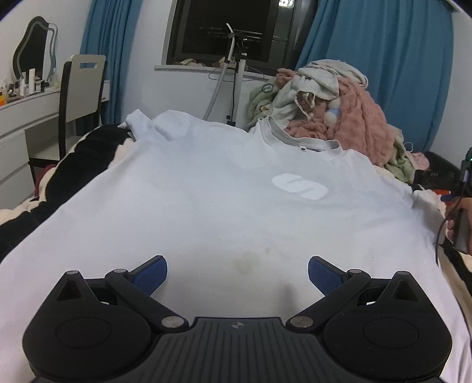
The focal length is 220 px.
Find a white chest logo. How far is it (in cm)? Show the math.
Pixel: (299, 186)
Opposite edges: (274, 176), (324, 195)
Apparent size = sqrt((324 - 274)^2 + (195 - 176)^2) = 53 px
Real size: about 9.7 cm
Depth = focal length * real size / apparent size = 220 * 9.7 / 53 = 40.3 cm
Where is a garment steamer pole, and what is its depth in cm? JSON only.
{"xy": [240, 77], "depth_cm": 112.1}
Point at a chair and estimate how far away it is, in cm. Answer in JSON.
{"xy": [79, 88], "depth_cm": 79.0}
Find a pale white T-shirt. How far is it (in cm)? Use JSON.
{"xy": [212, 200], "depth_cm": 28.6}
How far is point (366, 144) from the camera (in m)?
0.967
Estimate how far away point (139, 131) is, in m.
0.378
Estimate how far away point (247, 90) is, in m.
1.363
